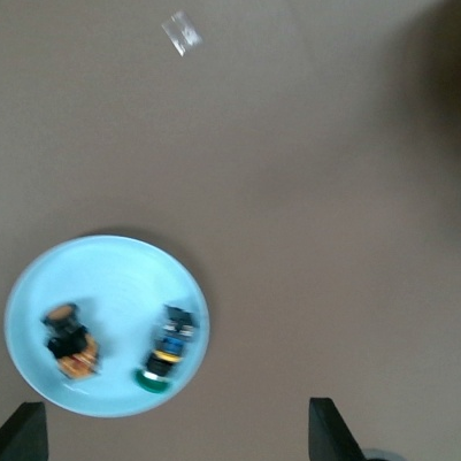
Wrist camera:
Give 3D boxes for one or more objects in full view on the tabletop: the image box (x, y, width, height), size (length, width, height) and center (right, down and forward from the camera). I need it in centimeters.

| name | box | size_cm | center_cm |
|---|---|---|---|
| light blue plate | [5, 236, 204, 181] | [18.2, 18.1, 1.7] | [-11.8, 9.3, 42.1] |

